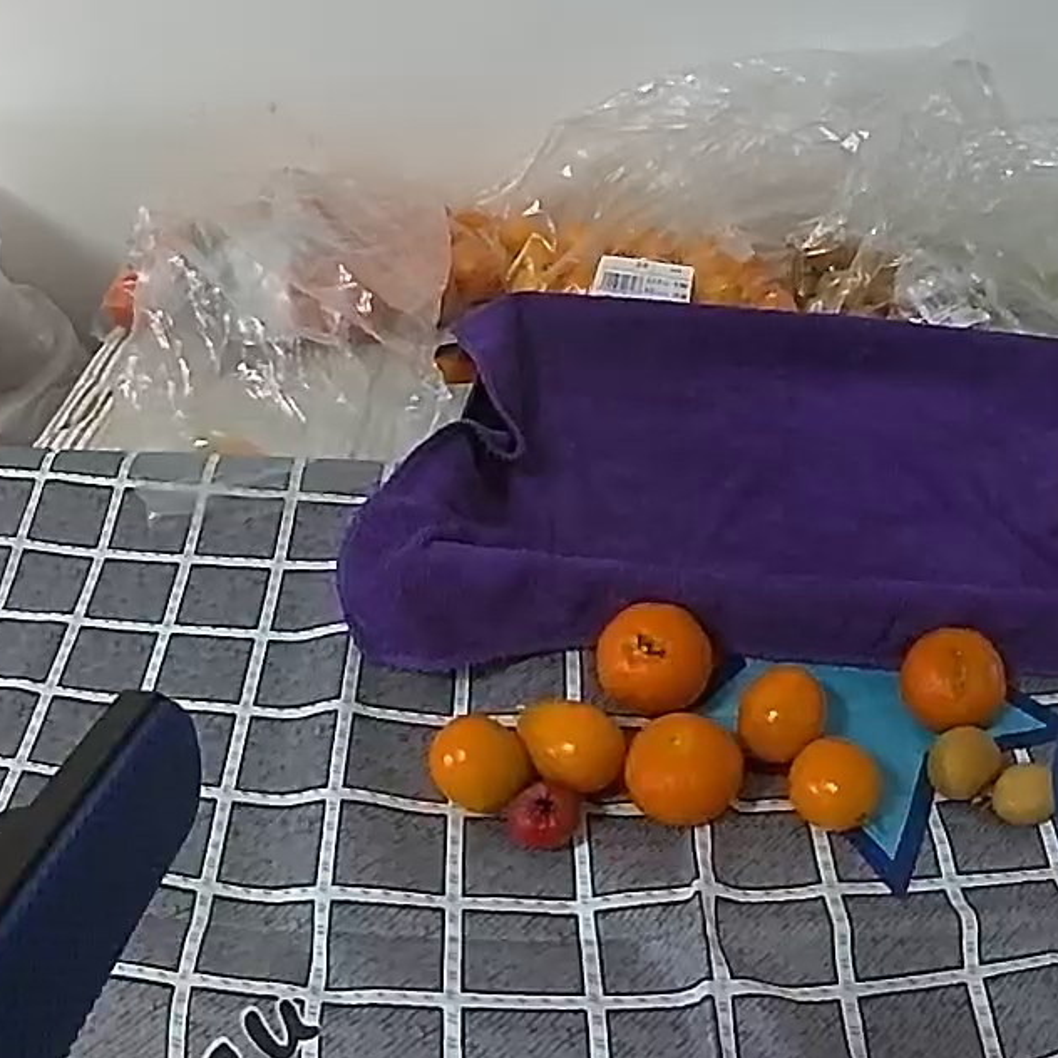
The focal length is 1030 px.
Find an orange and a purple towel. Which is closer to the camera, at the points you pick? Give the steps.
Orange: at (687, 767), depth ~ 32.2 cm
Purple towel: at (834, 487), depth ~ 47.7 cm
Comparison: 32.2 < 47.7
Closer to the camera: orange
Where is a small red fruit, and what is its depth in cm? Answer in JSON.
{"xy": [546, 812], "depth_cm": 31.6}
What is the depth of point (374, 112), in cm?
63.8
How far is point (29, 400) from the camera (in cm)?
61.1
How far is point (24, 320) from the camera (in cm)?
61.0
